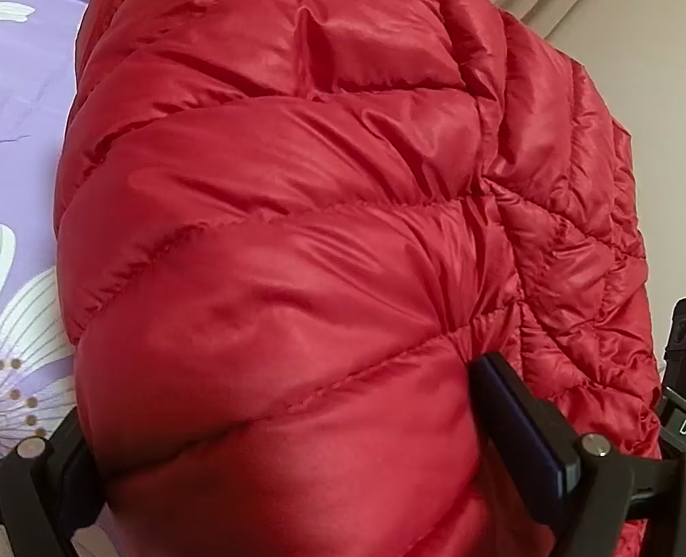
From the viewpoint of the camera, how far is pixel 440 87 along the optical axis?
99 mm

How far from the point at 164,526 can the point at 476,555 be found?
2.57 inches

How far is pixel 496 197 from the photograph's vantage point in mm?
107

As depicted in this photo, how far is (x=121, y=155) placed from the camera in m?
0.072

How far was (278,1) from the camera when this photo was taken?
8.2 cm

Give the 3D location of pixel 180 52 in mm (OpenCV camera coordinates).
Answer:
(-34, -48, 75)

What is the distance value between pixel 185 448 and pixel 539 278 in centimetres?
10.3

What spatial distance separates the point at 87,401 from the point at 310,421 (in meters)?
0.047

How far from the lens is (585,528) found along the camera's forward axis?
5.1 centimetres

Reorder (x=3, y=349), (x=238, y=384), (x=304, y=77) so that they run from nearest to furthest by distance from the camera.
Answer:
(x=238, y=384) < (x=304, y=77) < (x=3, y=349)

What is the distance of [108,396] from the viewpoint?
67 millimetres

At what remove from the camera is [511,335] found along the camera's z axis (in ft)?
0.365

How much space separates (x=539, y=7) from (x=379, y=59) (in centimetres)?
158.9

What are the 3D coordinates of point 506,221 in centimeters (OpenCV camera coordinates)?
(4.5, -1.5, 10.8)

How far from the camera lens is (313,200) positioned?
76mm

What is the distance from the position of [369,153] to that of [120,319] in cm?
5.8

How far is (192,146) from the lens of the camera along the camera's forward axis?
0.233 ft

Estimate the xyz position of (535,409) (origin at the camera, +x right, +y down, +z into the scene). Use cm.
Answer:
(4.3, 2.9, 8.2)

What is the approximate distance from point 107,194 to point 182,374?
0.126ft

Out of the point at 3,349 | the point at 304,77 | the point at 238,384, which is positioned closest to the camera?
the point at 238,384

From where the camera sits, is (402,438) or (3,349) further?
(3,349)

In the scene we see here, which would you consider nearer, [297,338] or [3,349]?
[297,338]
